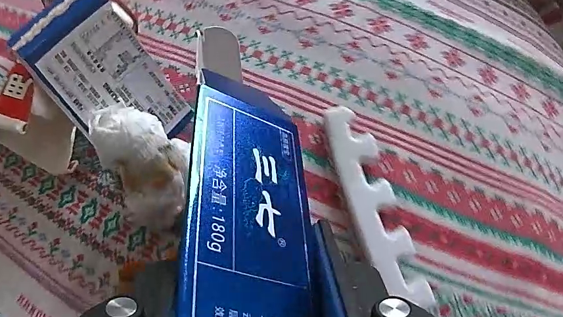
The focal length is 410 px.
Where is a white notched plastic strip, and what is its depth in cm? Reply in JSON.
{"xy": [370, 207], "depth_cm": 19.6}
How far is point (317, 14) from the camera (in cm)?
26.8
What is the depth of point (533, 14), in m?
0.298
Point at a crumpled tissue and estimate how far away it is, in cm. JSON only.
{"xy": [146, 158], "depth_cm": 18.3}
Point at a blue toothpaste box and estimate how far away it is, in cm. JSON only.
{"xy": [248, 263], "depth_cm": 9.5}
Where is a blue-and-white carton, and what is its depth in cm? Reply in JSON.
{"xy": [94, 62], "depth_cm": 19.9}
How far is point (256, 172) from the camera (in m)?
0.116
